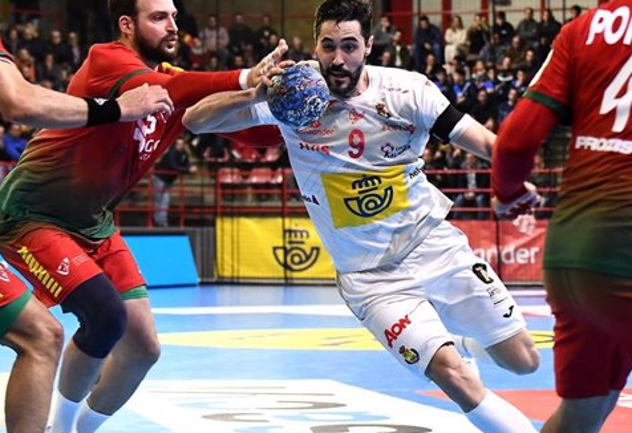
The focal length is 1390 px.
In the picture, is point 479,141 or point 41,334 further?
point 479,141

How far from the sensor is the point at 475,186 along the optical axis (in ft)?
76.4

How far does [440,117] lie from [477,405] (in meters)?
1.35

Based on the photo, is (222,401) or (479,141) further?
(222,401)

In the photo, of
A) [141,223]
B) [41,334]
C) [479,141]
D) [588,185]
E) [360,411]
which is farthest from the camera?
[141,223]

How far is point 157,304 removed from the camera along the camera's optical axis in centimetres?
1839

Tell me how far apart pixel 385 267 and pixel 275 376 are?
4.26m

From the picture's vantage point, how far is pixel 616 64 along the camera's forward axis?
4.13 m

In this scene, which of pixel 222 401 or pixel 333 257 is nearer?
pixel 333 257

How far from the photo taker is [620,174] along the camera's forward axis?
4.13m

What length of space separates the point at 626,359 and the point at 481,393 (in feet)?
5.16

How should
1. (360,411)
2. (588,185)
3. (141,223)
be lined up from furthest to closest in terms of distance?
(141,223), (360,411), (588,185)

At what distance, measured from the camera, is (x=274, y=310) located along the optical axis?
57.3 feet

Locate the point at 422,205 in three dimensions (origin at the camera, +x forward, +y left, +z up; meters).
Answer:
(6.52, -0.50, 0.05)

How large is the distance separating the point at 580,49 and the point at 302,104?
186 cm

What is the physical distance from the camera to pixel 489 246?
22188mm

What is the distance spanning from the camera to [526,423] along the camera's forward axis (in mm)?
5964

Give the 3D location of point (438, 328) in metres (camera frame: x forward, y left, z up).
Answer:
(6.04, -0.54, -0.49)

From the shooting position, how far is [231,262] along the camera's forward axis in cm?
2367

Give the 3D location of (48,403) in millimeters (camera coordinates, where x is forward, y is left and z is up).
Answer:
(5173, 1002, -698)

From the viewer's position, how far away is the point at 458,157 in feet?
78.2

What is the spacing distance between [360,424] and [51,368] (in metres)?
3.27

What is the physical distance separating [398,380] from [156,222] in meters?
14.7
